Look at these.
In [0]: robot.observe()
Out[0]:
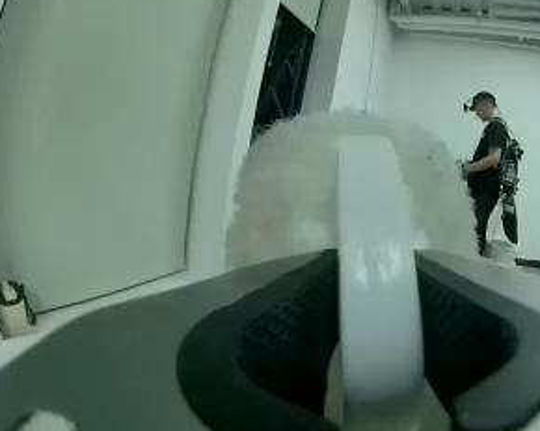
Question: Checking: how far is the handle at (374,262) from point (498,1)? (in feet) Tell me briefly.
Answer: Close to 10.5 feet.

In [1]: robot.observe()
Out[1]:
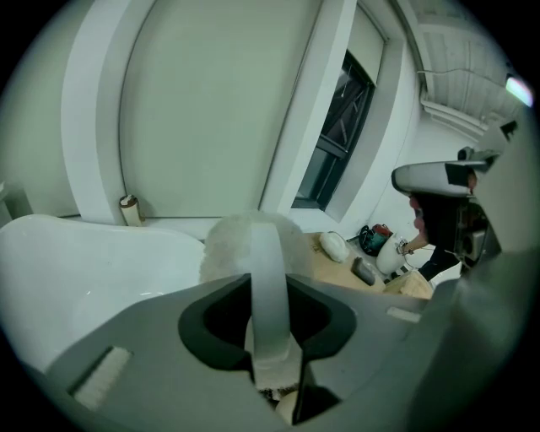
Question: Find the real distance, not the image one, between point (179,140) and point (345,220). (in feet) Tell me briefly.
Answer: Close to 5.1 feet.

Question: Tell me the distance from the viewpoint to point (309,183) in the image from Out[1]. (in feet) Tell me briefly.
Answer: Around 4.9 feet.

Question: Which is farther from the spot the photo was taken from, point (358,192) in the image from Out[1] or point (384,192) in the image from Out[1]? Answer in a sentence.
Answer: Point (384,192) in the image from Out[1] lies farther out.

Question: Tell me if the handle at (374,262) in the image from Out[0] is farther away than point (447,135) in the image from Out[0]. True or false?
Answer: False

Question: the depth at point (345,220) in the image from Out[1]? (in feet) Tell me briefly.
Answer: Around 4.2 feet.

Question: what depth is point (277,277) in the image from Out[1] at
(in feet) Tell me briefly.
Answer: Close to 0.3 feet.

